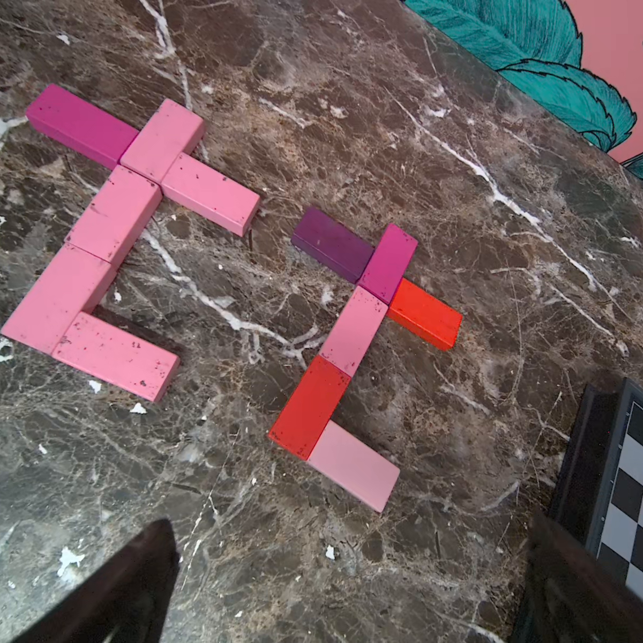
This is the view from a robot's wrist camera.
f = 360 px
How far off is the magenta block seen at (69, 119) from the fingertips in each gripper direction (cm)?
Left 18.8 cm, up 9.8 cm, forward 20.9 cm
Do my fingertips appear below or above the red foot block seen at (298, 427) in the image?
Below
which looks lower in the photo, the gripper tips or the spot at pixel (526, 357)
The gripper tips
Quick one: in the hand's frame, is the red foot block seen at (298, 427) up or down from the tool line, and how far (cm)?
Down 7.2 cm
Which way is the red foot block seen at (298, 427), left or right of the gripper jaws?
Left
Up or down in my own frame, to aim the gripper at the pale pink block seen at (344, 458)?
Down
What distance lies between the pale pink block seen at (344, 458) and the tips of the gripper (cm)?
14.9 cm
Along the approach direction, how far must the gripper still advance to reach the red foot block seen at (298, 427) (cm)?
12.3 cm
